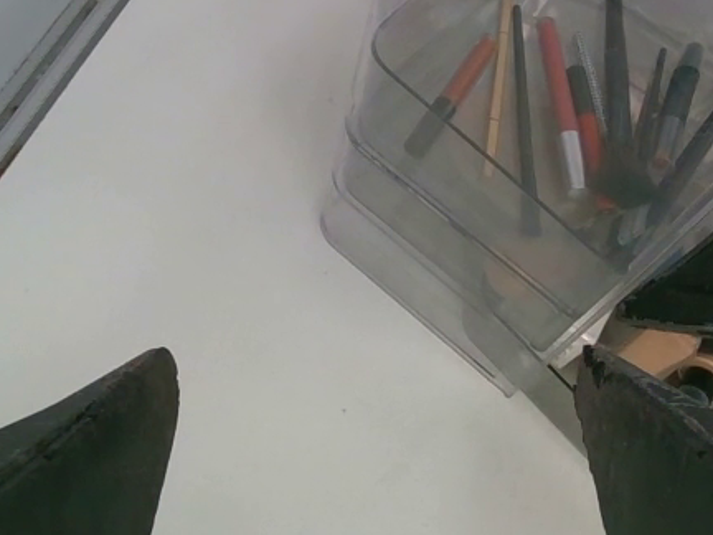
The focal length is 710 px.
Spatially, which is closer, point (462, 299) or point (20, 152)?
point (462, 299)

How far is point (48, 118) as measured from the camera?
0.50 m

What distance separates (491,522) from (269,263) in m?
0.21

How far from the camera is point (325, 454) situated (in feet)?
1.37

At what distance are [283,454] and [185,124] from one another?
0.25 m

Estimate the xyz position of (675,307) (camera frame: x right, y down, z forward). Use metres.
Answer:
(0.154, 0.020, 0.335)

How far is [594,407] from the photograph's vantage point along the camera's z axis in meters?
0.13

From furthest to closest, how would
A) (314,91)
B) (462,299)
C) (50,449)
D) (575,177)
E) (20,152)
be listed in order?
(314,91) → (20,152) → (462,299) → (575,177) → (50,449)

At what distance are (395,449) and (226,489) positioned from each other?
10.1 centimetres

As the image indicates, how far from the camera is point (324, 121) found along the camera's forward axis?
0.54 metres

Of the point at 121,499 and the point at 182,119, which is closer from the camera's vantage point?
the point at 121,499

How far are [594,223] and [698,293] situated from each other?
0.07 metres

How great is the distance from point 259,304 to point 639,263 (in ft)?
0.78

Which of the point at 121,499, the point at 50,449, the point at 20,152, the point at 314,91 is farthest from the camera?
the point at 314,91

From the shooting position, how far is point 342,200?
17.17 inches

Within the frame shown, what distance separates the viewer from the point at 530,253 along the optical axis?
1.166 feet

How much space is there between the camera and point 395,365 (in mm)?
452

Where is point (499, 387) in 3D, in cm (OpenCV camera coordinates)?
(9.2, 7.7, 45.2)

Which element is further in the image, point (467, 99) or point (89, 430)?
point (467, 99)

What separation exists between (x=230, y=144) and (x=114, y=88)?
0.305 ft

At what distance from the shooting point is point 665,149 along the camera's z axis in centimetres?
26.7

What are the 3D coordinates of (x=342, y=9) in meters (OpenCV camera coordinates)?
(-0.011, -0.215, 0.595)

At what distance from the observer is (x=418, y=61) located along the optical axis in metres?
0.33
